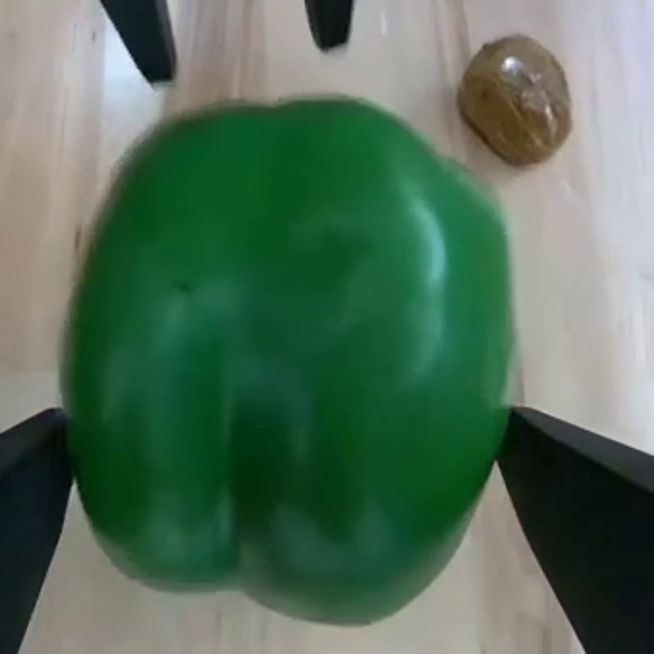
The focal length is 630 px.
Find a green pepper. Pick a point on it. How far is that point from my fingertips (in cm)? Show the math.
Where the fingertips would meet: at (305, 443), depth ≈ 10.9 cm
Green pepper: at (288, 346), depth ≈ 8.2 cm
Ahead = object depth - fingertip depth = 8.2 - 10.9 = -2.7 cm
Right of the fingertips ≈ -0.5 cm
Down from the fingertips ≈ -1.7 cm
Total distance = sqrt(ahead^2 + right^2 + down^2) = sqrt((-2.7)^2 + (-0.5)^2 + (-1.7)^2) = 3.2 cm
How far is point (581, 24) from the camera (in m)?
0.178
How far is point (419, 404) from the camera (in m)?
0.082
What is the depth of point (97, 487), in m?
0.090
